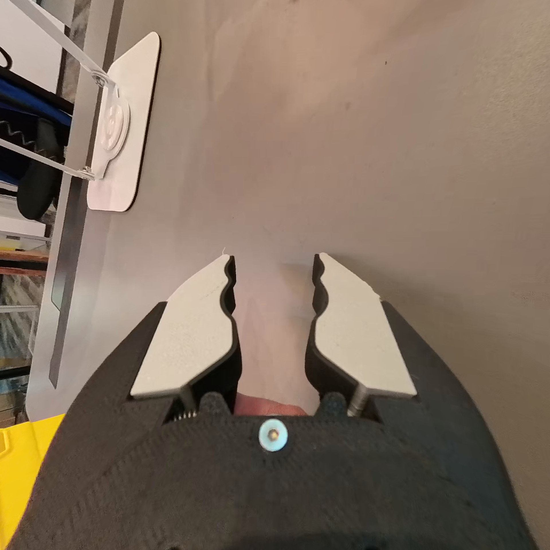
The front-to-back separation from the spot at pixel (362, 286) back to the spot at pixel (388, 42) is 3.3 cm.
